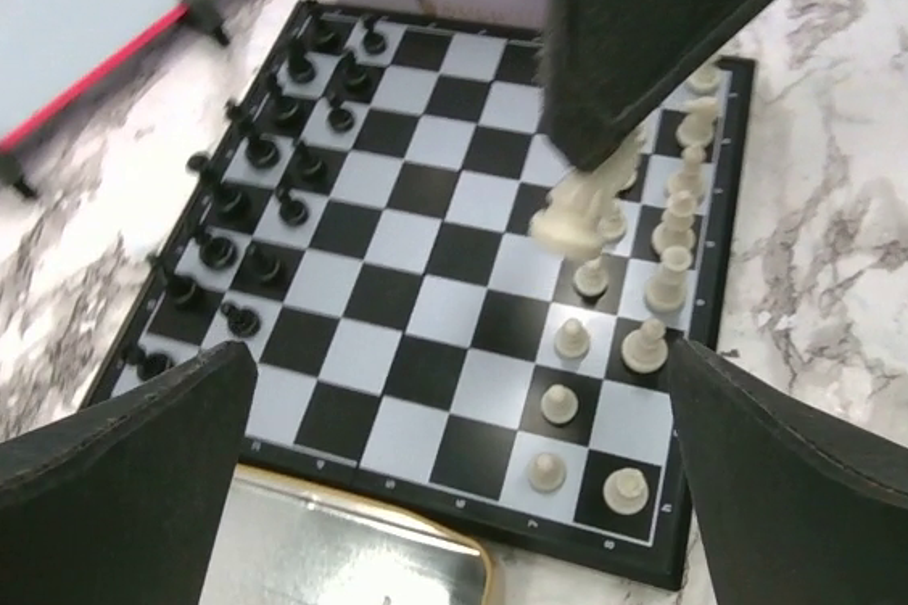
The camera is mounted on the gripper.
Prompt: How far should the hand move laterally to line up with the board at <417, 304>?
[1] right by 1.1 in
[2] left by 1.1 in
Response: [2]

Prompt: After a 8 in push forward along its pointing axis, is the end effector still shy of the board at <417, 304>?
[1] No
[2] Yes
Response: [1]

